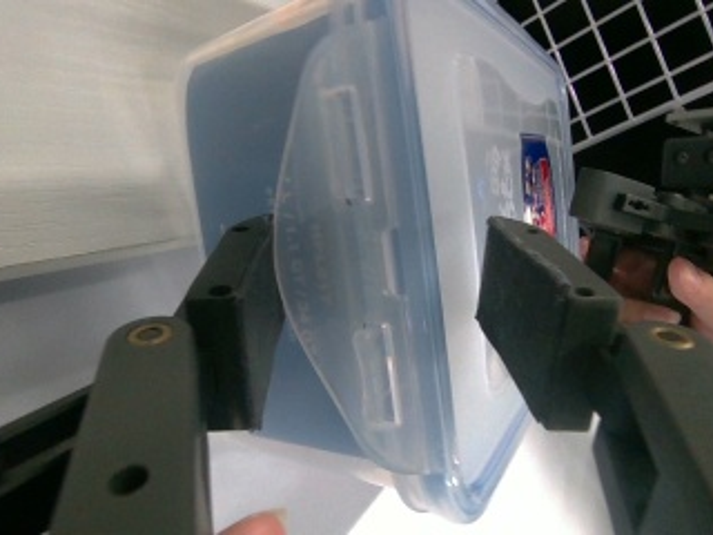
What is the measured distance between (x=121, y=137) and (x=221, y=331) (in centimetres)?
7.5

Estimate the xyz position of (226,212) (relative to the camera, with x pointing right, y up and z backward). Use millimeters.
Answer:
(-33, 14, -122)

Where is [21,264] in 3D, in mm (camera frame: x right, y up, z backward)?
(-73, 1, -103)

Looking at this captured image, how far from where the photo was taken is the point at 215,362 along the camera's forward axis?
7.7 cm

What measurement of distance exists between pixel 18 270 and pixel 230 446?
0.070 meters

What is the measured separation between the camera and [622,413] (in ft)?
0.227

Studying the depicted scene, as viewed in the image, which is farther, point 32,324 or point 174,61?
point 174,61

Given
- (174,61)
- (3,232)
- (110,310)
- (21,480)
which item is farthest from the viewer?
(174,61)

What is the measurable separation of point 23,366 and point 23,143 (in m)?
0.048

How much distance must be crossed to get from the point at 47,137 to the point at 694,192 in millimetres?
322

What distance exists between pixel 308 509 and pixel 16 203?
117 mm

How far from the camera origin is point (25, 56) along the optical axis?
109 mm

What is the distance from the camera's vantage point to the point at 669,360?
2.47 inches

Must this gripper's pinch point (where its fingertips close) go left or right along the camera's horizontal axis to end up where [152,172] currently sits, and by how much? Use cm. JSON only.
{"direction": "left", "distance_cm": 6.2}

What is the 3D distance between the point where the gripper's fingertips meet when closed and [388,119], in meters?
0.037

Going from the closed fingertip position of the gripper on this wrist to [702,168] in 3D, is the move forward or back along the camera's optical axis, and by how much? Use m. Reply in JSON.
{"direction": "forward", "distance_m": 0.168}

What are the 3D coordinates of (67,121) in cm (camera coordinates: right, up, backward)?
(-6.8, 3.4, -11.2)

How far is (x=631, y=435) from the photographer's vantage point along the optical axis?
67 mm

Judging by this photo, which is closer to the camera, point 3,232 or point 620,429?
point 620,429

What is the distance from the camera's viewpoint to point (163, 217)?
0.414 feet

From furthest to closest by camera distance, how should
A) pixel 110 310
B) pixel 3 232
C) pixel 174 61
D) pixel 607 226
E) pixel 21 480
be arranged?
pixel 607 226 > pixel 174 61 > pixel 110 310 > pixel 3 232 > pixel 21 480

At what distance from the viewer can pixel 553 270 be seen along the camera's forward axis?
81mm

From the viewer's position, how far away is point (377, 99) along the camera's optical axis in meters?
0.089

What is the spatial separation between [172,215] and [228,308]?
0.062 meters

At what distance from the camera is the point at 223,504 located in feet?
0.419

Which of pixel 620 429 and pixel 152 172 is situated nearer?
pixel 620 429

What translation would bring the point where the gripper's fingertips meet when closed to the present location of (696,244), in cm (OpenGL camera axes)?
(16.4, 1.4, -13.4)
